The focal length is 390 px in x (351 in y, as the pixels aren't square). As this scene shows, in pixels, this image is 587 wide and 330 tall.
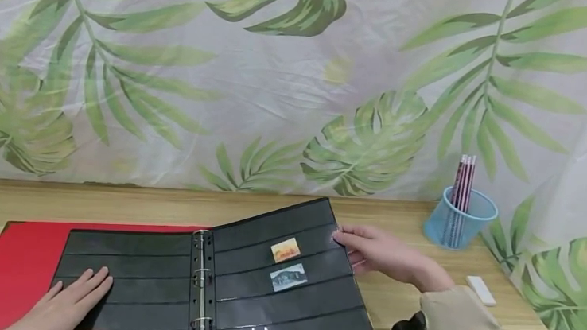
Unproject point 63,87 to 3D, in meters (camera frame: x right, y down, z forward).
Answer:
(-0.335, -0.127, 0.517)

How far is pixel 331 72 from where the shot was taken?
0.611m

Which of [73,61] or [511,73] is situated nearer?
[73,61]

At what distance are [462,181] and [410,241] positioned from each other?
0.154m

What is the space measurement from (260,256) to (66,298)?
0.274 meters

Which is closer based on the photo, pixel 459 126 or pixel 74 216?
pixel 74 216

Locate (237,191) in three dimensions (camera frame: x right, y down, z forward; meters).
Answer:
(-0.112, 0.059, 0.768)

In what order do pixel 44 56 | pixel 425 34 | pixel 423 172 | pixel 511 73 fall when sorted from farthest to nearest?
pixel 423 172 > pixel 511 73 > pixel 425 34 > pixel 44 56

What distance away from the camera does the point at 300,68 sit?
59.5 centimetres

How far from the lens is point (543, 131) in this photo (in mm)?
709

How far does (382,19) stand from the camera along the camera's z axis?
0.558 meters

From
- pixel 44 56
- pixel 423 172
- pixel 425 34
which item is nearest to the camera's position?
pixel 44 56

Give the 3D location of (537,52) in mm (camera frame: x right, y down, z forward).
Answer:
(378, -198, 670)

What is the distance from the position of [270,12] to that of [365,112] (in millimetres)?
261

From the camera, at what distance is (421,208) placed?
2.770 feet

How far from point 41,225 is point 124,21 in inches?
15.35

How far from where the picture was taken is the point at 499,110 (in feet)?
2.384

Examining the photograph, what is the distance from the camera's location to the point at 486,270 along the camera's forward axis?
2.410 feet

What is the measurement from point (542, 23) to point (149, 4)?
574 millimetres

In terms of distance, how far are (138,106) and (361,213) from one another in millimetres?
489

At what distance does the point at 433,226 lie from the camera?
0.780m

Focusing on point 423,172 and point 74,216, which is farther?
point 423,172

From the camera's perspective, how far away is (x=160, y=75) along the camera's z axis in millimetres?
575
